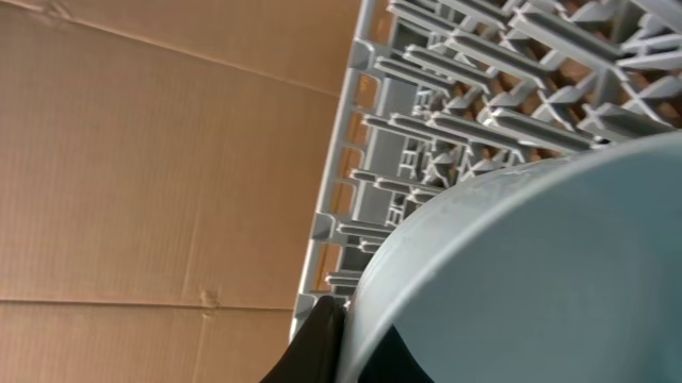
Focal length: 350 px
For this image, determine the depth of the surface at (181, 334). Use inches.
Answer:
About 21.7 in.
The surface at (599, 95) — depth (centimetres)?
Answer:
About 20.3 cm.
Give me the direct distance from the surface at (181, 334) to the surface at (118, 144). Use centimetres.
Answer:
About 31.0 cm.
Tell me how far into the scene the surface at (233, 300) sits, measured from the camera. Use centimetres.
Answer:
About 57.1 cm.
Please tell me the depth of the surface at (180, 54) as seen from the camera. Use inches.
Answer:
About 18.6 in.
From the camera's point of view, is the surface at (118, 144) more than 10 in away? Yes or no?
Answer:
Yes.
